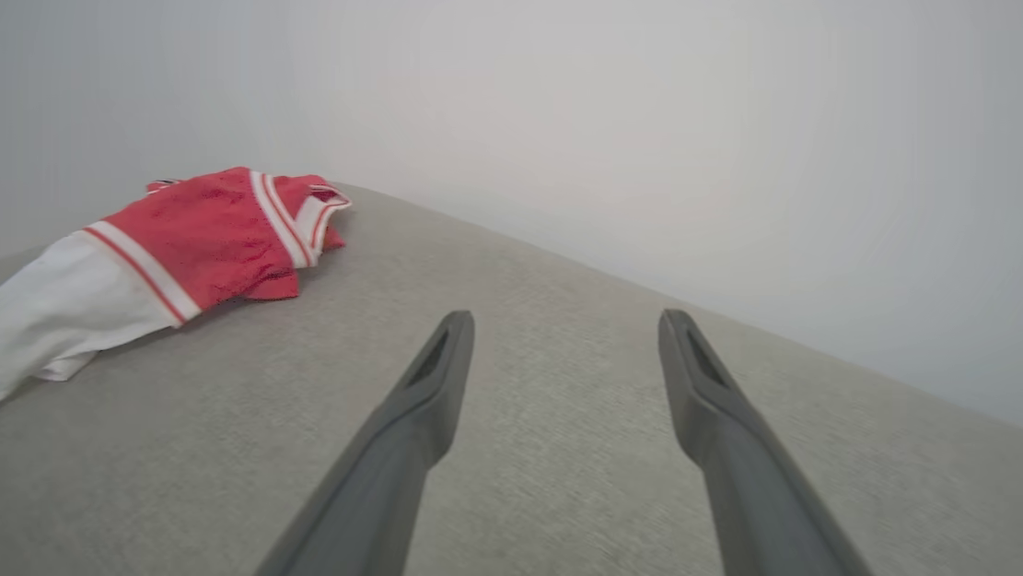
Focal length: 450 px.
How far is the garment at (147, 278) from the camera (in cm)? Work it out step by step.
Physical size ≈ 7.7 cm
Opposite edges: (123, 210), (165, 326)
Size in pixels = √((165 - 123)² + (326 - 210)²) = 123 px
Depth = focal length × physical size / size in pixels = 450 × 7.7 / 123 = 28.2 cm
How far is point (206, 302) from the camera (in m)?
0.289
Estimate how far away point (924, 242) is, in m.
0.411
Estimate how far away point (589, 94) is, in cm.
51.1
